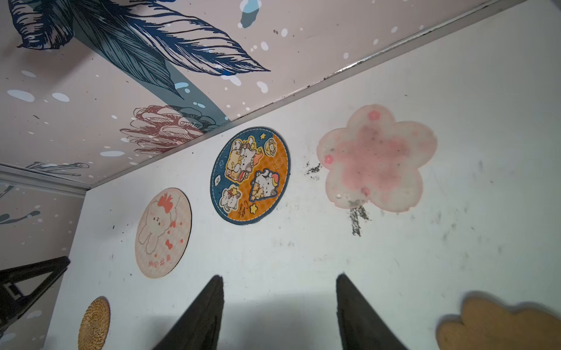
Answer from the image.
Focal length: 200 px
the blue cartoon coaster near (252, 165) lateral side relative to the gripper = left
remaining gripper advance to the blue cartoon coaster near (252, 165) (m) = 0.281
